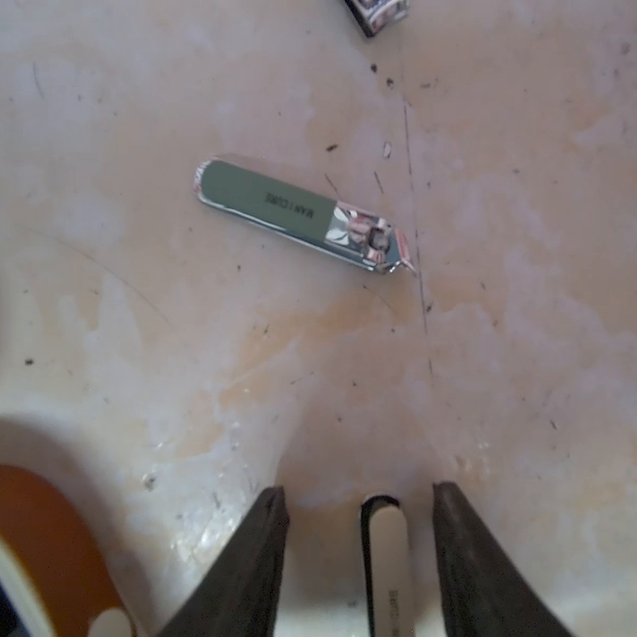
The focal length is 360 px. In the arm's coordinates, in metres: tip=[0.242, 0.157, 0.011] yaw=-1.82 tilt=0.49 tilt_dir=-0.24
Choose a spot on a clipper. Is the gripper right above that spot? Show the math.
Clipper: pixel (384, 550)
Spot straight below the gripper: (356, 506)
Error right in the image ≈ 0.008 m
Error up in the image ≈ -0.010 m
Image right, in the arm's axes = (cos(yaw), sin(yaw)) = (cos(-1.82), sin(-1.82)) = (-0.247, -0.969)
Image up, in the arm's axes = (-sin(yaw), cos(yaw)) = (0.969, -0.247)
Move = error right × image right + error up × image up = 0.008 × (-0.247, -0.969) + (-0.010) × (0.969, -0.247) = (-0.012, -0.005) m
Goal = tip + move = (0.242, 0.157) + (-0.012, -0.005) = (0.230, 0.152) m
Distance to move = √((-0.012)² + (-0.005)²) = 0.013 m
Lined up (within 0.02 m)? 0.013 < 0.02, so yes
